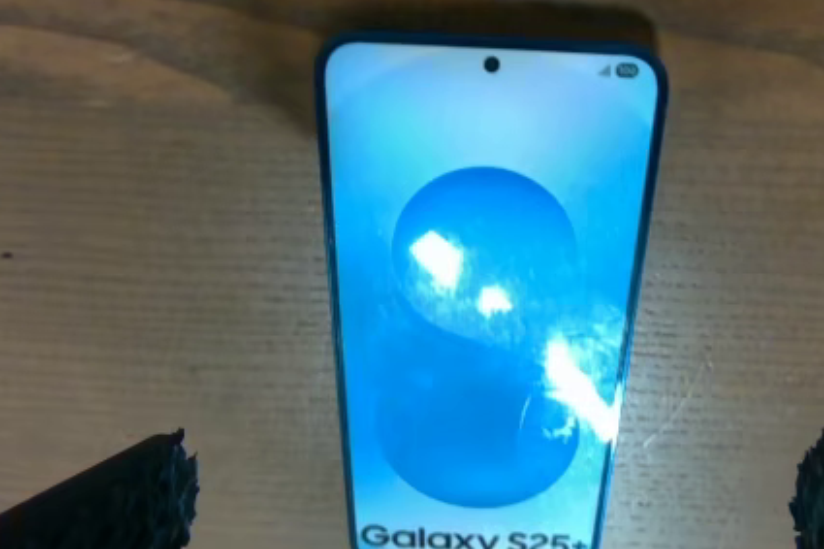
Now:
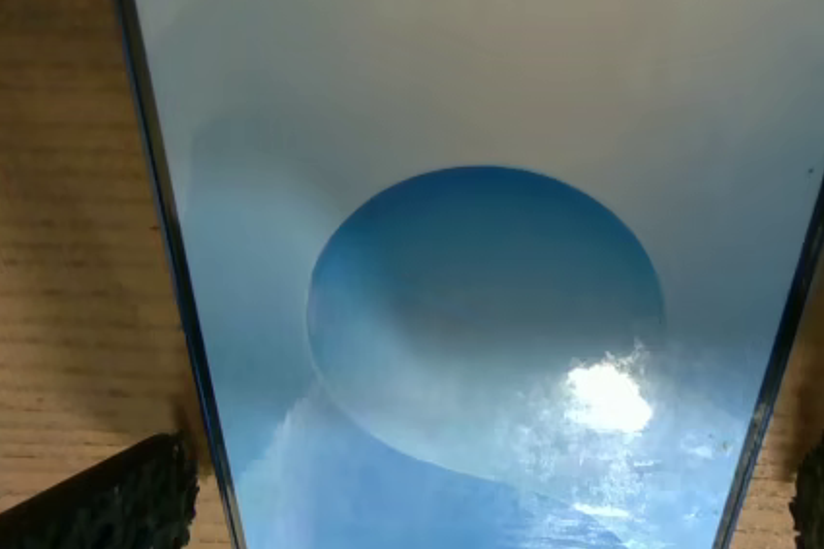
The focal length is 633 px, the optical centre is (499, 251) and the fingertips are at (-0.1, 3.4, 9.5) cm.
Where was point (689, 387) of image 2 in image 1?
[591, 287]
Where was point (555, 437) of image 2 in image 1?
[521, 316]
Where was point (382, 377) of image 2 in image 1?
[430, 277]
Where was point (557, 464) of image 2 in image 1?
[523, 333]
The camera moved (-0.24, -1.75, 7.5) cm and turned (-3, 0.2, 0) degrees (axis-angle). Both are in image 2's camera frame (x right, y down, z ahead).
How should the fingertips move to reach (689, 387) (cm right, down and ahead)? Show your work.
In image 1: (591, 287)
Lens distortion: small
Without the rotation = (591, 287) rotated by (3, -0.2, 0) degrees = (589, 254)
Parallax in y = 254 - 387 = -133 px
Pixels from centre = 254 - 251 = 3 px
Depth = (focal length * move down - pixels from centre * move ahead) / parallax = (633 * (-1.75) - 3 * 7.5) / (-133) = (-1107.75 - 22.5) / (-133) = -1130.25 / (-133) = 8.5 cm
Right of the camera = (x - centre x) * depth / focal length = (689 - 499) * 8.5 / 633 = 2.6 cm
Down from the camera = (y - centre y) * depth / focal length = (387 - 251) * 8.5 / 633 = 1.8 cm
Offset = (right, down, depth) - fingertips = (2.6, 1.8, 8.5) - (-0.1, 3.4, 9.5) = (2.7, -1.6, -1.0) cm
Would closing now pinch that exact spot? no
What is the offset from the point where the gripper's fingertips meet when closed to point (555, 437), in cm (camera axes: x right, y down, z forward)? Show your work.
In image 1: (521, 316)
Lens distortion: small
Without the rotation = (521, 316) rotated by (3, -0.2, 0) degrees = (519, 283)
Parallax in y = 283 - 437 = -154 px
Pixels from centre = 283 - 251 = 32 px
Depth = (focal length * move down - pixels from centre * move ahead) / parallax = (633 * (-1.75) - 32 * 7.5) / (-154) = (-1107.75 - 240) / (-154) = -1347.75 / (-154) = 8.8 cm
Right of the camera = (x - centre x) * depth / focal length = (555 - 499) * 8.8 / 633 = 0.8 cm
Down from the camera = (y - centre y) * depth / focal length = (437 - 251) * 8.8 / 633 = 2.6 cm
Offset = (right, down, depth) - fingertips = (0.8, 2.6, 8.8) - (-0.1, 3.4, 9.5) = (0.9, -0.8, -0.7) cm
Would closing now pinch that exact spot? maybe
